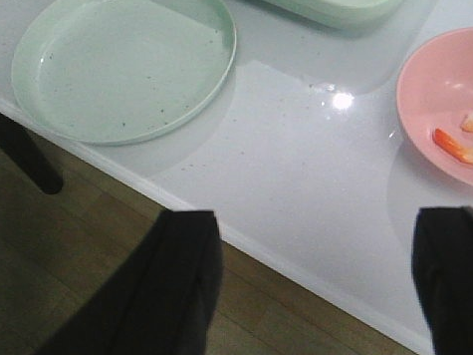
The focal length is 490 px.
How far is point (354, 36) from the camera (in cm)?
44.3
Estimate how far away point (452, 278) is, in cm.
8.8
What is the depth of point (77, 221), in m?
1.209
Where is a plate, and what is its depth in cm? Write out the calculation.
Pixel: (130, 54)
Edge pixels: (13, 57), (233, 57)
Apparent size = 233 - 13 = 220 px
True size ≈ 18.2 cm
Depth = focal length * true size / apparent size = 490 * 18.2 / 220 = 40.5 cm
